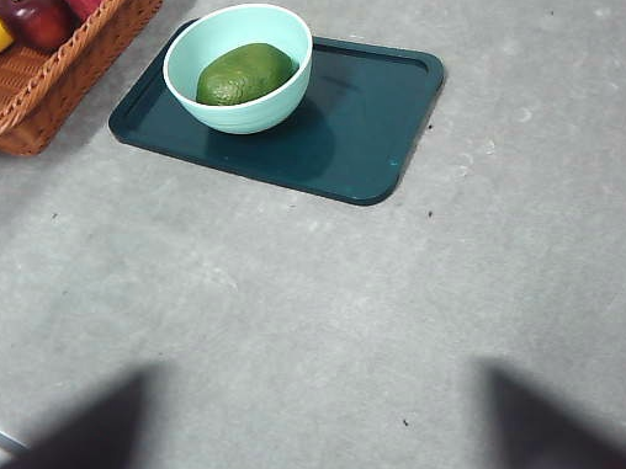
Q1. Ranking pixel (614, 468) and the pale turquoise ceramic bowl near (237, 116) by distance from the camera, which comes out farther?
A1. the pale turquoise ceramic bowl near (237, 116)

